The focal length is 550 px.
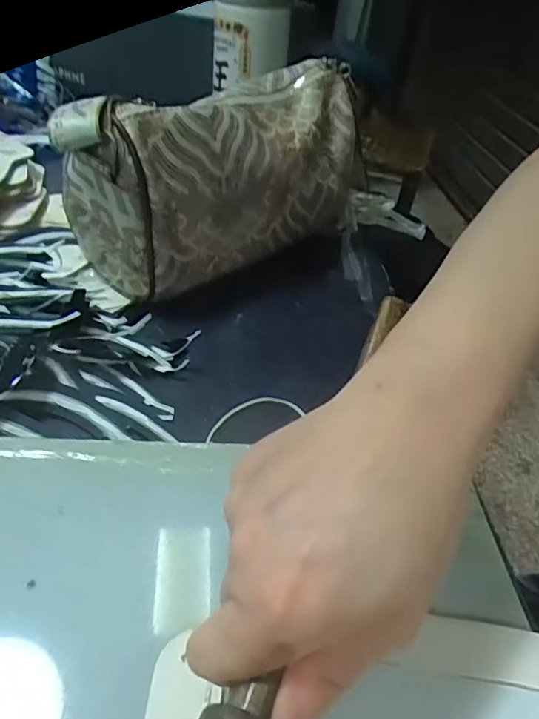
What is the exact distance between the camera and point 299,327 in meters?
0.425

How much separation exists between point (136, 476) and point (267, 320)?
18.6 centimetres

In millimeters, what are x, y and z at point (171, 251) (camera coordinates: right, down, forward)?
(-70, -76, 388)

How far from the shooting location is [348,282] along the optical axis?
475 mm

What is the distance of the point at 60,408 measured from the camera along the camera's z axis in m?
0.327

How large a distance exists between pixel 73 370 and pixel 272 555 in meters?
0.222

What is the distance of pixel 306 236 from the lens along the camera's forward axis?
1.536 feet

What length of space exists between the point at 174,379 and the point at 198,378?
0.017 m

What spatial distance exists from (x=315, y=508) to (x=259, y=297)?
284mm

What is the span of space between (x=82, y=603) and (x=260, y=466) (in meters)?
0.107

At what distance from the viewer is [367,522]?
16.6 cm

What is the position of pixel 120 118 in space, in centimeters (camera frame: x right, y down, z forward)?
(-9.3, -15.1, 34.3)

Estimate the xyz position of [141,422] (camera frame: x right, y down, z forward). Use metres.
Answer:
(-0.077, 0.038, 0.327)

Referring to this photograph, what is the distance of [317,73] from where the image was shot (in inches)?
17.90

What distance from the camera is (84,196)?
38.4 cm

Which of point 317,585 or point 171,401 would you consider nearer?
point 317,585

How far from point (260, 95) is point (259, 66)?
263mm

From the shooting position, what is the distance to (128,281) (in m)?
0.409

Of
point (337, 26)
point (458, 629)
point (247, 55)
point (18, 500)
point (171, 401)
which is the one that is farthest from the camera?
point (337, 26)

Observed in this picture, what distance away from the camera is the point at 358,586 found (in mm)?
159

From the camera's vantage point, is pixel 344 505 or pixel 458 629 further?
pixel 458 629

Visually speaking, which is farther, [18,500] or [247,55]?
[247,55]

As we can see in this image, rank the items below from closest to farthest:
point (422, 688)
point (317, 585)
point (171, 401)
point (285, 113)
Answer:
1. point (317, 585)
2. point (422, 688)
3. point (171, 401)
4. point (285, 113)
